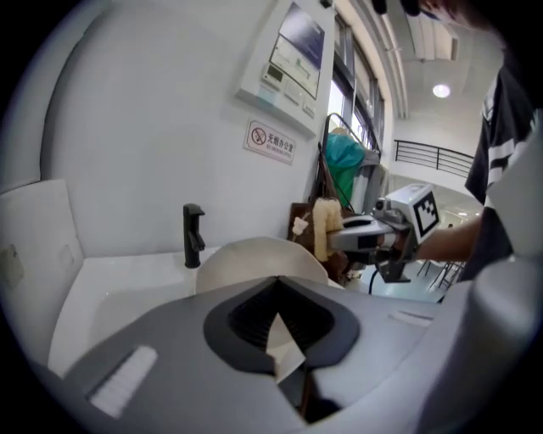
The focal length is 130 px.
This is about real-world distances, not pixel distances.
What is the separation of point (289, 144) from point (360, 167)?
0.43 metres

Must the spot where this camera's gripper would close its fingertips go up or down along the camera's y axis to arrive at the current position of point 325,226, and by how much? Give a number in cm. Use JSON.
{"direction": "up", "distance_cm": 3.7}

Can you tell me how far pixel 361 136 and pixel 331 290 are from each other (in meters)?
2.77

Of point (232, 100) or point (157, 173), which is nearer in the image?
point (157, 173)

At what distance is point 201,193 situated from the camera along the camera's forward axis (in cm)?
38.2

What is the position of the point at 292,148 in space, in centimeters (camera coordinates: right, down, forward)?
(8.9, -31.4, 55.7)

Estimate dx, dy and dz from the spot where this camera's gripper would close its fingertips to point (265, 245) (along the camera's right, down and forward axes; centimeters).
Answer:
(-3.4, 4.1, 28.5)

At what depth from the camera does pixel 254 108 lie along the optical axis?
38.8cm

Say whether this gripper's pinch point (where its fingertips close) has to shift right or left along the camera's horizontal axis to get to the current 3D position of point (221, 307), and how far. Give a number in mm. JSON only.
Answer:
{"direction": "left", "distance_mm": 38}

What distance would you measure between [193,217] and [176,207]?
0.12m

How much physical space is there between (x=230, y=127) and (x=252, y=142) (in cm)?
9.8

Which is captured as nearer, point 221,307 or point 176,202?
point 221,307

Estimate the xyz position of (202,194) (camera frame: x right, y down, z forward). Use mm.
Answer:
(-231, -69, 384)

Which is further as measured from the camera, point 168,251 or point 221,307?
point 168,251

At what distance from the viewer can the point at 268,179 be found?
53.0 centimetres

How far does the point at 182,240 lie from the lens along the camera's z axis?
14.71 inches

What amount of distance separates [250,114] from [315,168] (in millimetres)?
421

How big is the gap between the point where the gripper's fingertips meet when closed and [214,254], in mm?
277

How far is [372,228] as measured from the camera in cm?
16.1

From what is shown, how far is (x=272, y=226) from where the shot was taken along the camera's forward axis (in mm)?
624

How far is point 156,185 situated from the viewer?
0.938ft

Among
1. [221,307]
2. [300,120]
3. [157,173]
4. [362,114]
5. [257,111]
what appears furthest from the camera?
[362,114]

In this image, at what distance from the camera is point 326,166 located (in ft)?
1.92

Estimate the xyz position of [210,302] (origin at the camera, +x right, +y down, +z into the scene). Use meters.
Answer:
(-0.038, 0.053, 0.064)

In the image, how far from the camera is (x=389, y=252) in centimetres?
15.3

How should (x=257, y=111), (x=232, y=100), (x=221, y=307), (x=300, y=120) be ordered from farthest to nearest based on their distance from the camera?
(x=300, y=120)
(x=257, y=111)
(x=232, y=100)
(x=221, y=307)

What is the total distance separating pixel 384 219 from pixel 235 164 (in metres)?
0.45
